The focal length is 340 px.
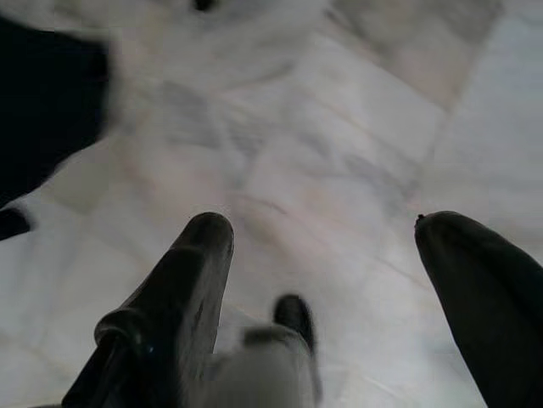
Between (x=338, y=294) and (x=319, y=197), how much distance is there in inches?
6.83

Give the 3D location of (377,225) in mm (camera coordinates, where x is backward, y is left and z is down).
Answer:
(-607, -186, 45)

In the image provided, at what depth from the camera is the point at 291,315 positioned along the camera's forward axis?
0.58 metres

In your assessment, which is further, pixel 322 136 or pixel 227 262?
pixel 322 136

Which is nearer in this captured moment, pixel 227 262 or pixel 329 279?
pixel 227 262

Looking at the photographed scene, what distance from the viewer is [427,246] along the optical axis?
3.81 inches

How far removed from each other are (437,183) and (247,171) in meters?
0.34

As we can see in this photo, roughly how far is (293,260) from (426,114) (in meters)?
0.36

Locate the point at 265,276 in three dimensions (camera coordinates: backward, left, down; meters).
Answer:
(-0.615, 0.013, 0.136)

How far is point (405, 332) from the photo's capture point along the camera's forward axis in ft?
1.89

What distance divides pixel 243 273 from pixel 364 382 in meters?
0.27

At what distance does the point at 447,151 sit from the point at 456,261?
0.60m

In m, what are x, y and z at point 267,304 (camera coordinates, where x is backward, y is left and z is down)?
(-0.607, 0.009, 0.184)

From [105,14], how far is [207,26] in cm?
26.8

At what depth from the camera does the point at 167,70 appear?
78.0 cm

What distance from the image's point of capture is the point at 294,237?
0.62 metres

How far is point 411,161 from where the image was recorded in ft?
2.02

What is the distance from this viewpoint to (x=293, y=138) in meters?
0.65

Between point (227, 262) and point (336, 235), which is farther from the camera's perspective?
point (336, 235)

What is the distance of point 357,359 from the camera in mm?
578

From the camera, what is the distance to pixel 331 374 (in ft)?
1.90
